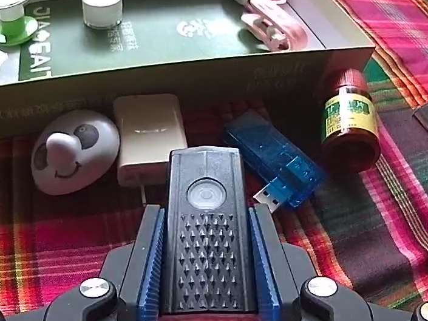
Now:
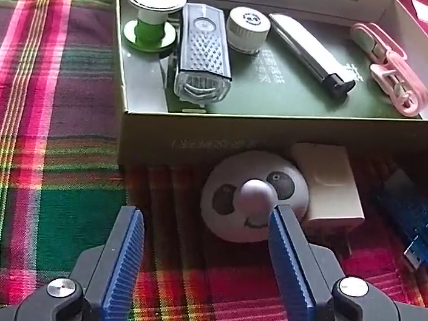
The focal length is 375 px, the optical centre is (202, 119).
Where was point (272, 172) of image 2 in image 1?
[79, 126]
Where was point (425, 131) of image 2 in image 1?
[285, 65]
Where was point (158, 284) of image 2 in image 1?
out of view
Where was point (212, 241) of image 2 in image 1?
[41, 197]
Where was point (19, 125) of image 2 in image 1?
out of view
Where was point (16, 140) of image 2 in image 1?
out of view
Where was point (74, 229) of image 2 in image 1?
out of view
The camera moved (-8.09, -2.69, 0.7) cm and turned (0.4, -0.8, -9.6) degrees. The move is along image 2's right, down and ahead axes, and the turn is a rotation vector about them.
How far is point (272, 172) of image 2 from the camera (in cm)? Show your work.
Match in image 1: (79, 126)
Lens distortion: too large to triangulate
Depth ≈ 15.4 cm
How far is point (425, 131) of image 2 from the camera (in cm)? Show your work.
Match in image 1: (285, 65)
Lens distortion: too large to triangulate
Depth ≈ 19.4 cm
